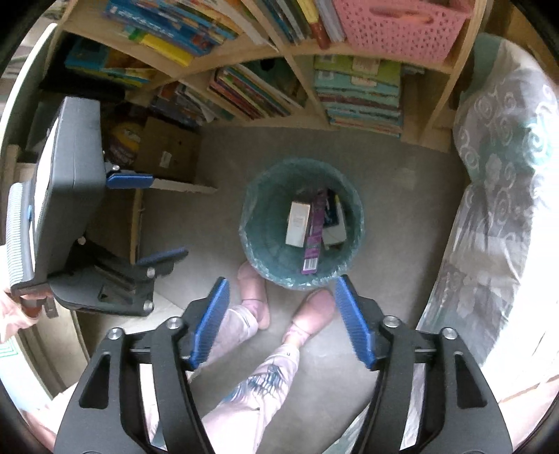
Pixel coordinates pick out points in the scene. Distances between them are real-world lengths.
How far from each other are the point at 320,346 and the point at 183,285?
63.1 centimetres

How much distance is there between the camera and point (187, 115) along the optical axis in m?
0.694

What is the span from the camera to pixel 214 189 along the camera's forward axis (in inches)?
30.20

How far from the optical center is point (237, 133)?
2.442 ft

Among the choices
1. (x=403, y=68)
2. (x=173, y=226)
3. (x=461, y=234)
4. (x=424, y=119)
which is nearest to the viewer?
(x=461, y=234)

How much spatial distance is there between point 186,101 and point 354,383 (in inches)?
45.55

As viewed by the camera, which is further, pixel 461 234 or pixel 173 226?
pixel 173 226

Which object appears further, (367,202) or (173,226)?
(173,226)

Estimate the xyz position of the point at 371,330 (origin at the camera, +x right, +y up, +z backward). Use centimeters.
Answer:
(3.5, -4.0, -7.2)

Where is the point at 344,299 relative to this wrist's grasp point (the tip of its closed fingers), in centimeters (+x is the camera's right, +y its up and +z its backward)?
(3.0, 0.0, 2.8)

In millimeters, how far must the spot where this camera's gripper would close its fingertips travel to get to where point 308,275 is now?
291

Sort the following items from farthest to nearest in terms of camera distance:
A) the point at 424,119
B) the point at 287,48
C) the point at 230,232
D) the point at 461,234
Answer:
the point at 230,232, the point at 424,119, the point at 461,234, the point at 287,48

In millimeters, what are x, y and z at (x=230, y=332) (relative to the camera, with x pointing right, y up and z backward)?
(-135, -272, -493)

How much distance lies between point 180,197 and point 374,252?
78.9cm

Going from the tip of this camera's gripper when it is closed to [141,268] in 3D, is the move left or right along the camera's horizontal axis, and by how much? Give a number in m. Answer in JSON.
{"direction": "left", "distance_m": 0.108}

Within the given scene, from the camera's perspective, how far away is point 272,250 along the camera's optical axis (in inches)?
18.80

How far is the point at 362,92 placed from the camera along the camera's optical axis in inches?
15.06

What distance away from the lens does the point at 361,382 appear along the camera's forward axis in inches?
23.09

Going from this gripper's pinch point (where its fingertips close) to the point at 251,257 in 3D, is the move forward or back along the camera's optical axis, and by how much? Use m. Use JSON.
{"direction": "forward", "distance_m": 0.286}

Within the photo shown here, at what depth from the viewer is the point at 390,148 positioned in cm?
55.8

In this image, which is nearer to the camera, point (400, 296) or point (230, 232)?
point (400, 296)

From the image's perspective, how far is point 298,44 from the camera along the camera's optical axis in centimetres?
26.1

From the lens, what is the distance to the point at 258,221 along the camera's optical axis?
1.522 feet

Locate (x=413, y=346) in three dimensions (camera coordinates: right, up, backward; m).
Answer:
(0.047, -0.043, -0.058)

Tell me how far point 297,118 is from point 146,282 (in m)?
0.673

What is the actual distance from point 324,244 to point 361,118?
358 millimetres

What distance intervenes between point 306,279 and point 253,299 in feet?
1.080
